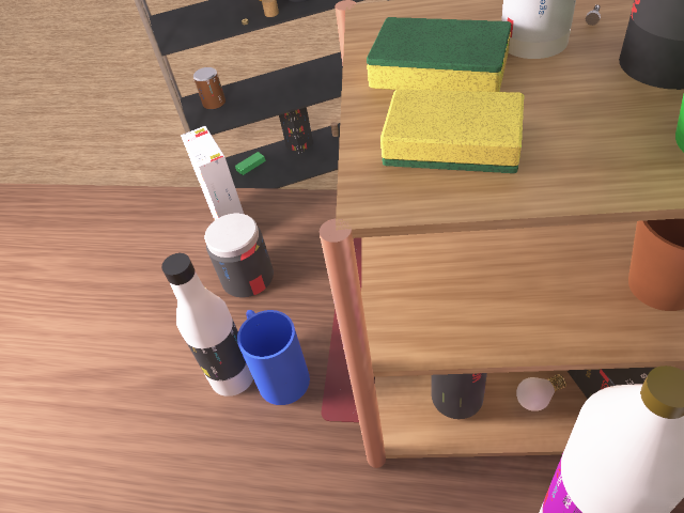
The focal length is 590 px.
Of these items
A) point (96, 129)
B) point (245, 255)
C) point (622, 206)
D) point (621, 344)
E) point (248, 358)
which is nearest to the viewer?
point (622, 206)

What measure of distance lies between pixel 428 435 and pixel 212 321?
11.13 inches

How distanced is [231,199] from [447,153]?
1.709 feet

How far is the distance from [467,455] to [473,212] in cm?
38.5

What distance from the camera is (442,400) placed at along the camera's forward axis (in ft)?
2.201

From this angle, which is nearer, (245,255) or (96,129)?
(245,255)

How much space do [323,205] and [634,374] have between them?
533mm

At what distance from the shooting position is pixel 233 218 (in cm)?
83.0

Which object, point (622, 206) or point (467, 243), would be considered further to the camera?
point (467, 243)

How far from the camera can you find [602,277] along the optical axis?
22.69 inches

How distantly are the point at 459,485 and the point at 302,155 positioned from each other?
1593 mm

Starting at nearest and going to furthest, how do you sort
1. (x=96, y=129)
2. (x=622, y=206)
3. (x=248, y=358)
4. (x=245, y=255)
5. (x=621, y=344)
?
(x=622, y=206)
(x=621, y=344)
(x=248, y=358)
(x=245, y=255)
(x=96, y=129)

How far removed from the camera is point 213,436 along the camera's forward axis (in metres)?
0.730

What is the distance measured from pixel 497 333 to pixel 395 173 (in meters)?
0.208

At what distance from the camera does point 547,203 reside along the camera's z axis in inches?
15.36

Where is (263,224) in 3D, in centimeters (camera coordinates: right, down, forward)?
(-12.9, -5.2, 96.6)

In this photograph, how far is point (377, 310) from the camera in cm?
58.2

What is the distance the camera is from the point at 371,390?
0.548 m

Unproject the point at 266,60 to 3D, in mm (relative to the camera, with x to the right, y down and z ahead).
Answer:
(-329, -857, 2575)

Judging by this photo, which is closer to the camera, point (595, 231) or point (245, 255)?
point (595, 231)

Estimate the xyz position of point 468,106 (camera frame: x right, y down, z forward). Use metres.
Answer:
(0.092, -0.109, 0.427)

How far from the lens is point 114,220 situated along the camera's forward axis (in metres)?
1.015

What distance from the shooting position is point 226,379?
734mm
